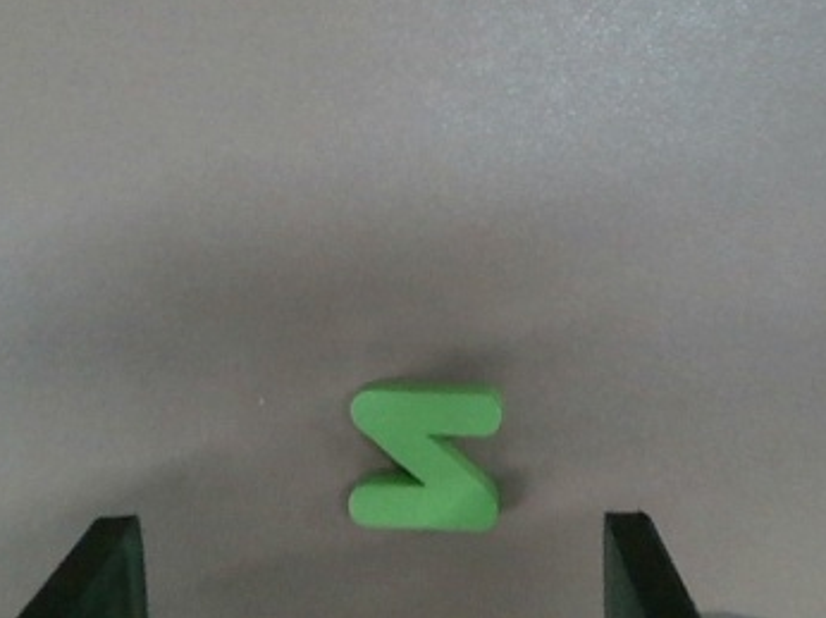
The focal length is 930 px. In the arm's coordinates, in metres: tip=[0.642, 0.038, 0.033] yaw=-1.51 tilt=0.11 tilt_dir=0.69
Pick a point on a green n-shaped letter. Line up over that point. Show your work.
Green n-shaped letter: pixel (438, 487)
Going straight down, the gripper lands at: (392, 480)
Error right in the picture ≈ 0.010 m
Error up in the picture ≈ -0.001 m
Picture right, in the arm's axes = (cos(yaw), sin(yaw)) = (cos(-1.51), sin(-1.51)) = (0.061, -0.998)
Picture up, in the arm's axes = (-sin(yaw), cos(yaw)) = (0.998, 0.061)
Move = error right · picture right + error up · picture up = 0.010 · (0.061, -0.998) + (-0.001) · (0.998, 0.061) = (0.000, -0.010) m
Goal = tip + move = (0.642, 0.038) + (0.000, -0.010) = (0.642, 0.028) m
Distance to move = √(0.000² + (-0.010)²) = 0.010 m
Lined up before moving (within 0.02 m)? 0.010 < 0.02, so yes
